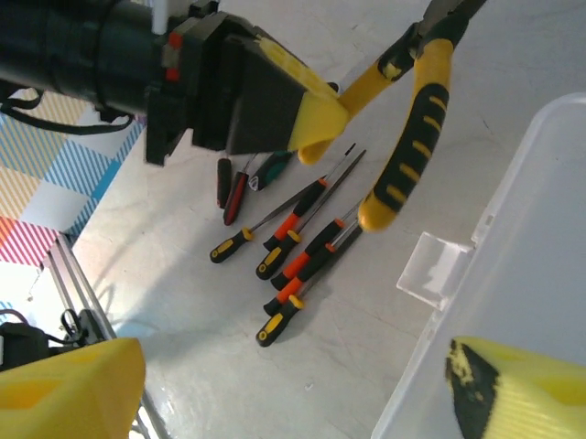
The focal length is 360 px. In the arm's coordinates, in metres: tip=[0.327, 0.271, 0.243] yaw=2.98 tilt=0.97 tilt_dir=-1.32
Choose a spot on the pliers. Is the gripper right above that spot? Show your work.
Pliers: at (426, 48)
Where the gripper would land: (425, 362)
Error right in the picture ≈ 0.043 m
Error up in the picture ≈ 0.113 m
Picture right, in the arm's axes = (cos(yaw), sin(yaw)) = (cos(2.98), sin(2.98)) = (-0.987, 0.161)
Picture up, in the arm's axes = (-sin(yaw), cos(yaw)) = (-0.161, -0.987)
Move = error right × picture right + error up × picture up = 0.043 × (-0.987, 0.161) + 0.113 × (-0.161, -0.987) = (-0.061, -0.105) m
Goal = tip + move = (0.327, 0.271) + (-0.061, -0.105) = (0.266, 0.166) m
Length of the move = √((-0.061)² + (-0.105)²) = 0.121 m
Lined up (within 0.02 m)? 0.121 ≥ 0.02, so no
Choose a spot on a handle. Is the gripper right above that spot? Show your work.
Handle: at (226, 249)
Where the gripper would land: (425, 362)
Error right in the picture ≈ -0.220 m
Error up in the picture ≈ 0.128 m
Picture right, in the arm's axes = (cos(yaw), sin(yaw)) = (cos(2.98), sin(2.98)) = (-0.987, 0.161)
Picture up, in the arm's axes = (-sin(yaw), cos(yaw)) = (-0.161, -0.987)
Move = error right × picture right + error up × picture up = -0.220 × (-0.987, 0.161) + 0.128 × (-0.161, -0.987) = (0.197, -0.162) m
Goal = tip + move = (0.327, 0.271) + (0.197, -0.162) = (0.524, 0.109) m
Length of the move = √(0.197² + (-0.162)²) = 0.255 m
Lined up (within 0.02 m)? 0.255 ≥ 0.02, so no
